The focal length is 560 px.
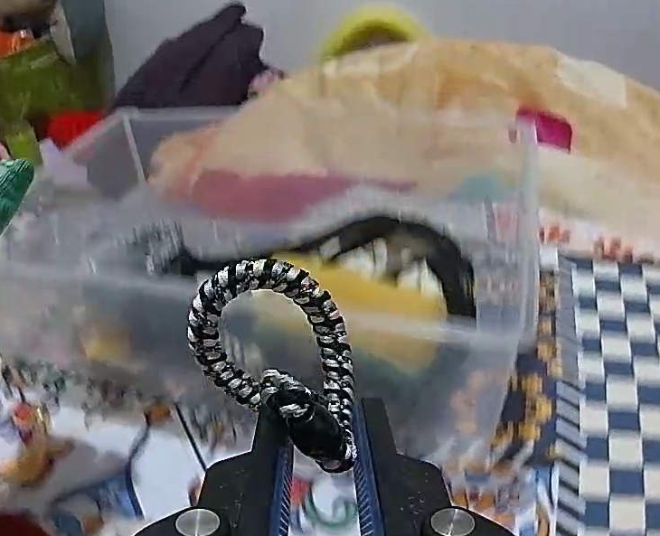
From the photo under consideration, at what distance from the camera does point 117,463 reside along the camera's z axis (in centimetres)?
21.6

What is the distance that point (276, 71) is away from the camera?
105.6 cm

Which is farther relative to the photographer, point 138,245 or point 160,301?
point 138,245

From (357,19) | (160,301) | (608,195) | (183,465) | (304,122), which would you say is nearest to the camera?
(160,301)

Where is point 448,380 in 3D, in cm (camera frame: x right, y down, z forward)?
(3.8, 3.6, 17.2)

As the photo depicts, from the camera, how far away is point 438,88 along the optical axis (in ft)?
2.525

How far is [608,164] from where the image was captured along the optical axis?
649mm

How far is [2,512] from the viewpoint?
0.194 meters

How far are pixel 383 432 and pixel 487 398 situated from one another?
0.084 metres

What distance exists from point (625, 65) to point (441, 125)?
142.0cm

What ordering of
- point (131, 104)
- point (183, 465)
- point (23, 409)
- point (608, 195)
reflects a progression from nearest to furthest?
point (183, 465)
point (23, 409)
point (608, 195)
point (131, 104)

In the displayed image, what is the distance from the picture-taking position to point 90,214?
31.7 centimetres

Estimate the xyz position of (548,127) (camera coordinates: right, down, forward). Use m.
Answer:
(0.296, -0.190, 0.703)

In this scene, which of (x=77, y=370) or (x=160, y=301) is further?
(x=77, y=370)

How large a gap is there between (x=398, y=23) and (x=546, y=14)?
420 mm

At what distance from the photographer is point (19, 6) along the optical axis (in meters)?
1.464

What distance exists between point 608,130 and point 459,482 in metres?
0.662

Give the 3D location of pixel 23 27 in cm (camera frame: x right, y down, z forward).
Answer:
(-100.2, -80.2, 152.5)

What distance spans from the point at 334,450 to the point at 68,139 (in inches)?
47.55

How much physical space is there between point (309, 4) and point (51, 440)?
153.9 cm

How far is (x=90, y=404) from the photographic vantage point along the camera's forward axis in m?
0.244

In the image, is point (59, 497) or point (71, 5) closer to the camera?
point (59, 497)

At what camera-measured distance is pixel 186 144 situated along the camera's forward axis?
335 millimetres
